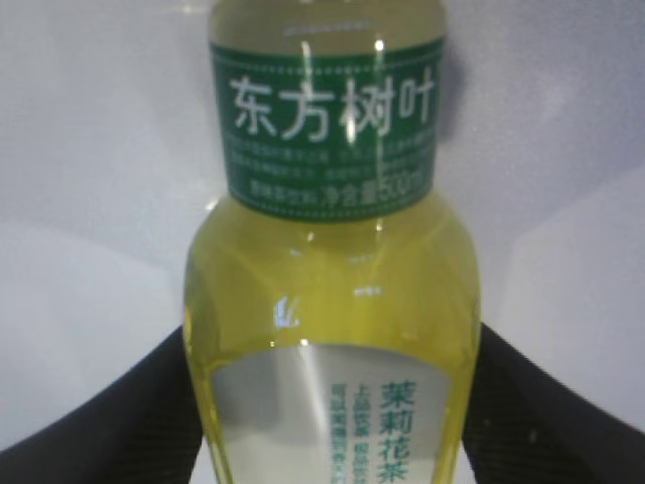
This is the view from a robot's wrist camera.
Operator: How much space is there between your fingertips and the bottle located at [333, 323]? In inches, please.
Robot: About 1.5 inches straight-line.
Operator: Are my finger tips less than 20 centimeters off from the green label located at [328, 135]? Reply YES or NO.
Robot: YES
